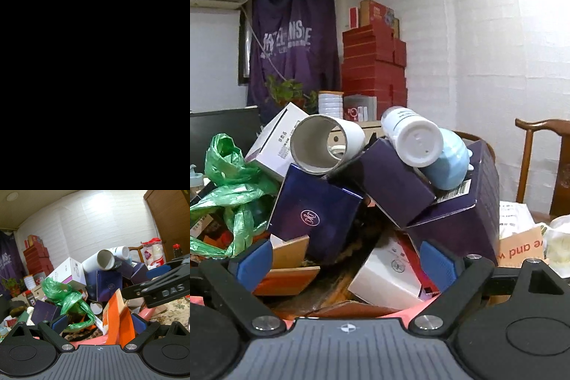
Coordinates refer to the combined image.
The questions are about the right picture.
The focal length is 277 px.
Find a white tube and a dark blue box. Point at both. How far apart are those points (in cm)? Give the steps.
White tube: pixel (325, 144), depth ≈ 19.2 cm
Dark blue box: pixel (314, 214), depth ≈ 19.7 cm
Difference across the image ≈ 5.1 cm
Depth difference = 19.7 - 19.2 = 0.5 cm
Total distance = √(difference across the image² + depth difference²) = √(5.1² + 0.5²) = 5.1 cm
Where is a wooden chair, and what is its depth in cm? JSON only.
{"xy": [569, 159], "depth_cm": 78.5}
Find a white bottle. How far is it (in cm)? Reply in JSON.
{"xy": [413, 140], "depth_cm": 18.5}
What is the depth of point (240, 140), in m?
1.33
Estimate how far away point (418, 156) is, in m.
0.19
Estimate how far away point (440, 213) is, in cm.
18.9
